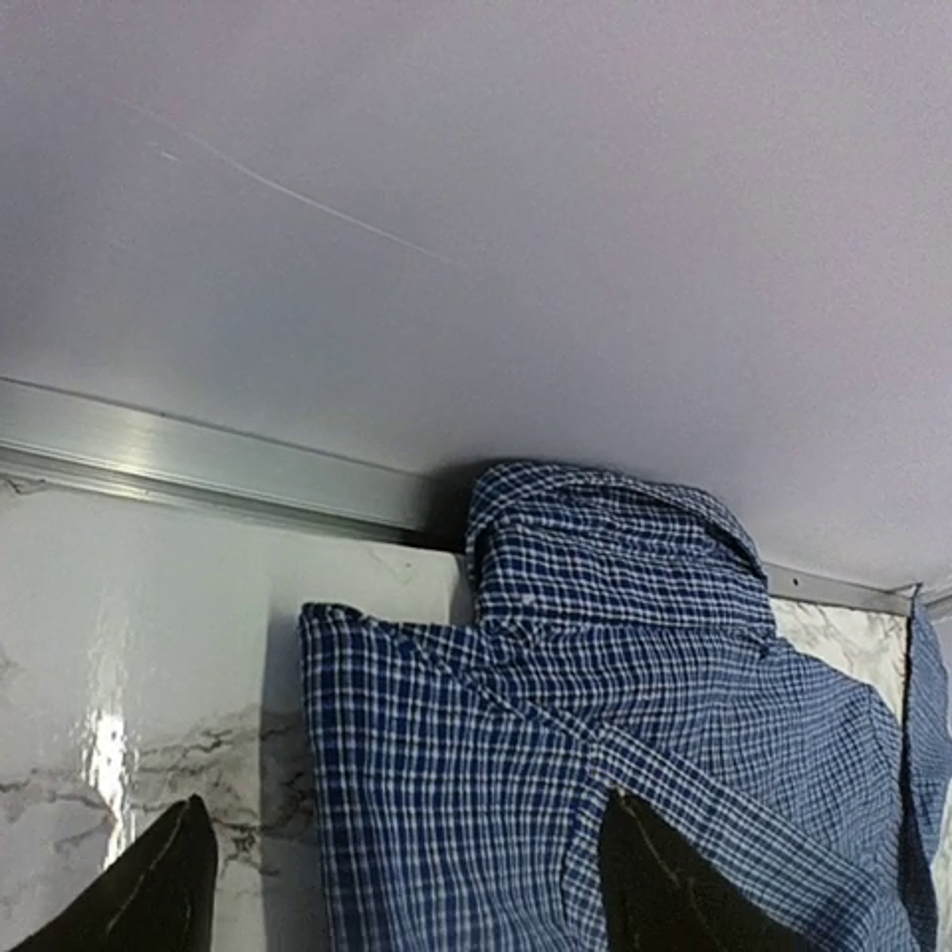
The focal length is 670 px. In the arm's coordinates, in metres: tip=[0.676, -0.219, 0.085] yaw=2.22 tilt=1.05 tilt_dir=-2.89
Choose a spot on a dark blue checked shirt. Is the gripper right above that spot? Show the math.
Dark blue checked shirt: pixel (623, 663)
Spot straight below the gripper: (243, 827)
Error right in the image ≈ 0.122 m
Error up in the image ≈ 0.050 m
Image right, in the arm's axes = (cos(yaw), sin(yaw)) = (cos(2.22), sin(2.22)) = (-0.605, 0.797)
Image up, in the arm's axes = (-sin(yaw), cos(yaw)) = (-0.797, -0.605)
Move = error right × image right + error up × image up = 0.122 × (-0.605, 0.797) + 0.050 × (-0.797, -0.605) = (-0.114, 0.067) m
Target = tip + move = (0.676, -0.219) + (-0.114, 0.067) = (0.562, -0.152) m
Length of the move = √((-0.114)² + 0.067²) = 0.132 m
Lined up (within 0.02 m)? 0.132 ≥ 0.02, so no
